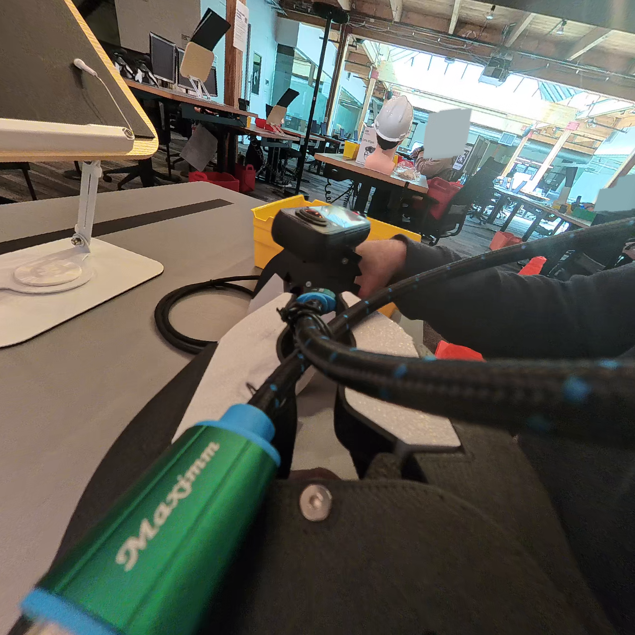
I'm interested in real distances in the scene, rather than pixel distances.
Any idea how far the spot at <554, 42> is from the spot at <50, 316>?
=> About 777cm.
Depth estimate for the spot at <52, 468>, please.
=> About 19cm.
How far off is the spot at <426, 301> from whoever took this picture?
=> About 35cm.
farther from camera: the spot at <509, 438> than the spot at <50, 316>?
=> Nope.
